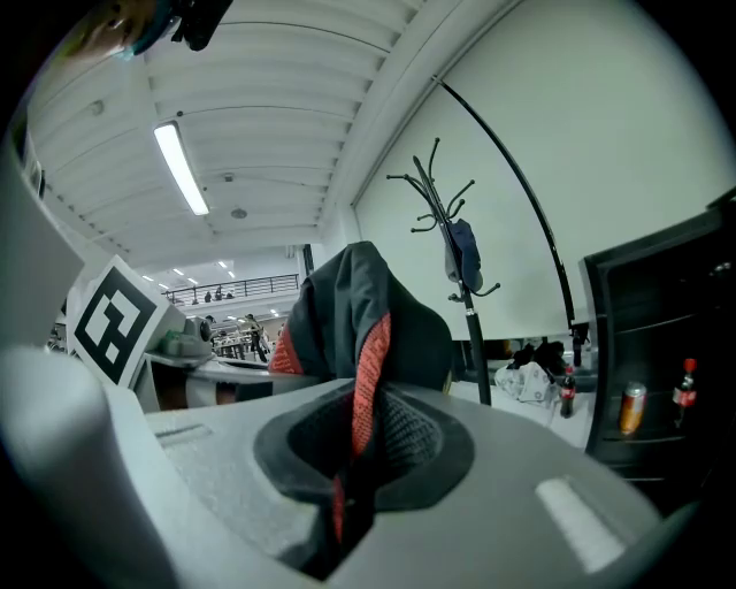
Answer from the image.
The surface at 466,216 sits 919 mm from the camera.
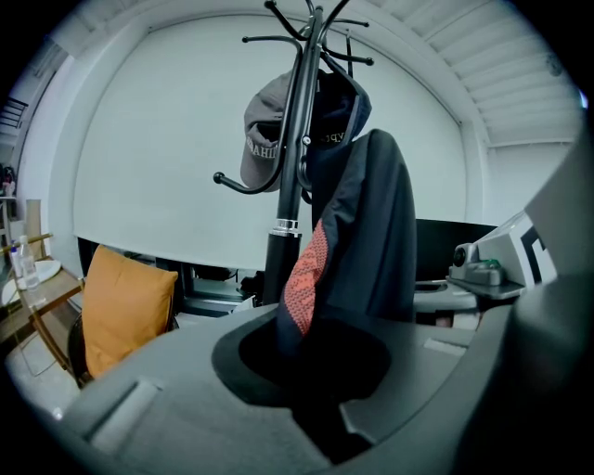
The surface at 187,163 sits 450 mm from the camera.
